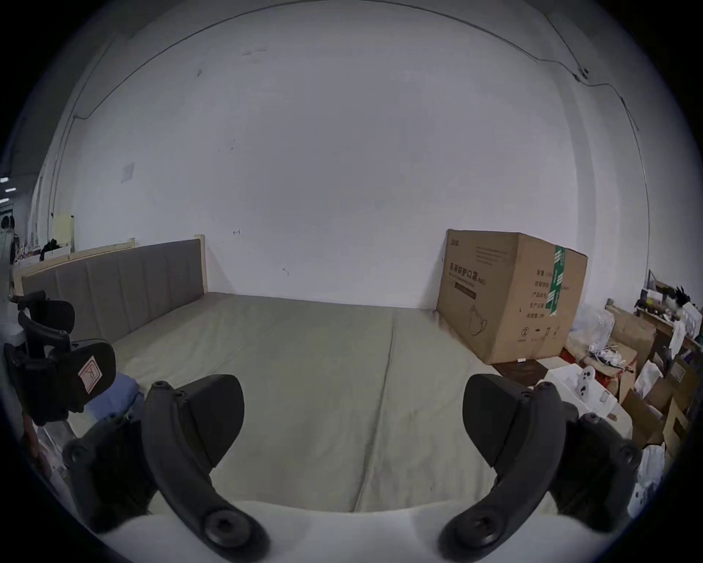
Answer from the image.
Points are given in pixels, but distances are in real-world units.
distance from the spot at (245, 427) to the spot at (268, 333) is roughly 18 inches
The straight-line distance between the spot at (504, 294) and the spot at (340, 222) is 34 inches.
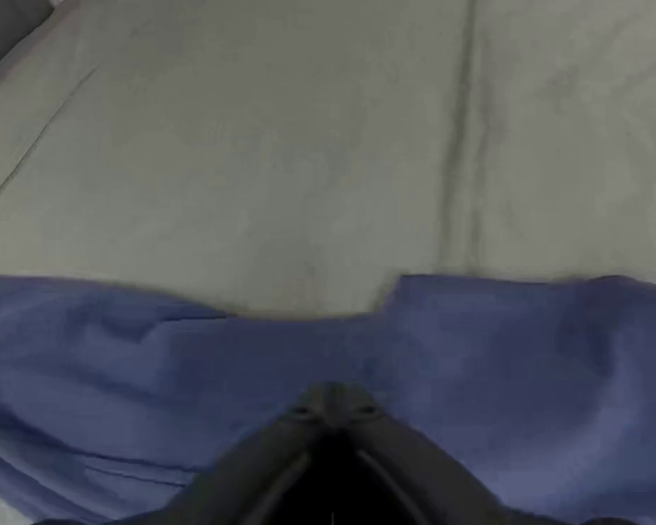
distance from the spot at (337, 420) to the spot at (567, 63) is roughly 14 inches
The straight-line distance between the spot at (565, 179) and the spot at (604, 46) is 8 inches.
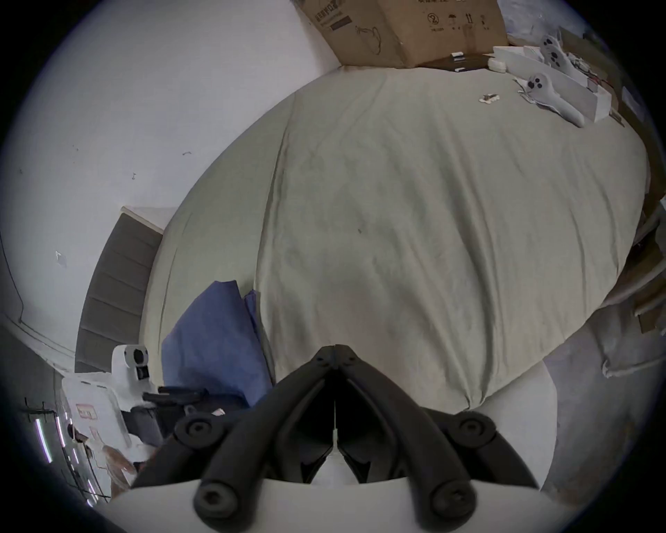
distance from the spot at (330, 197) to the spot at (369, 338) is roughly 7 inches
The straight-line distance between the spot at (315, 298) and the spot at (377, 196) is 5 inches.
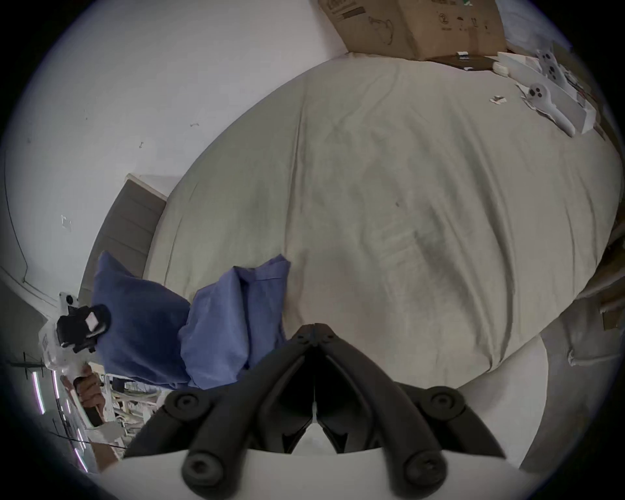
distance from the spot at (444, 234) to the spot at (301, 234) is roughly 6 inches
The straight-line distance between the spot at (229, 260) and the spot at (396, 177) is 10 inches.
